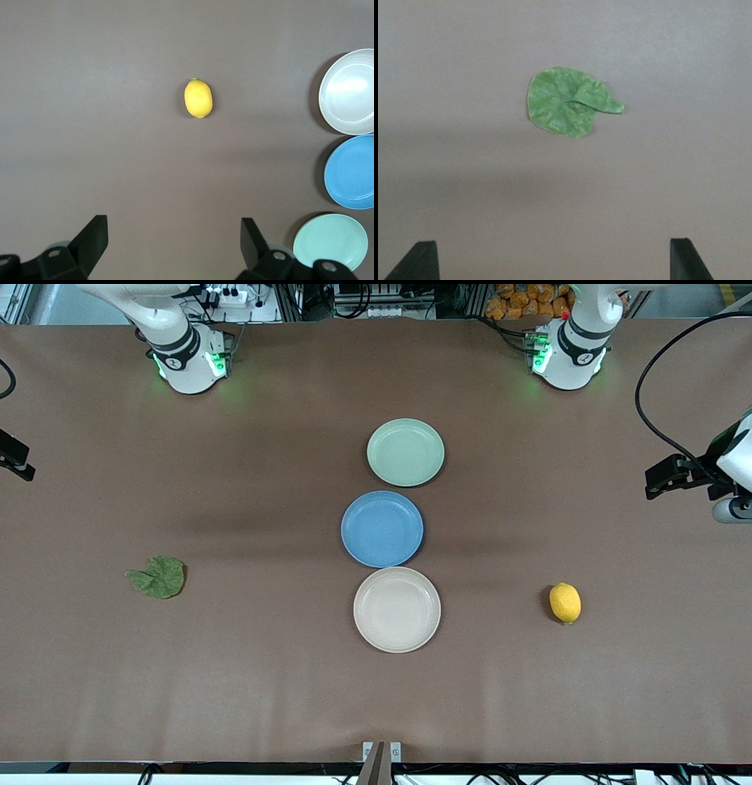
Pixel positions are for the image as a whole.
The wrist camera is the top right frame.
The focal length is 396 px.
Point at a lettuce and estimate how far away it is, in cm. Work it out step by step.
Location: (567, 101)
Endpoints: (527, 92), (614, 114)
Size in pixels = √((614 − 527)² + (114 − 92)²) = 90 px
Physical size ≈ 13.9 cm
Depth = focal length × physical size ÷ size in pixels = 396 × 13.9 ÷ 90 = 61.2 cm
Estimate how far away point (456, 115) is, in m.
0.62
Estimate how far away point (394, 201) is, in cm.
63.0
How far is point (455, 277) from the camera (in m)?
0.64
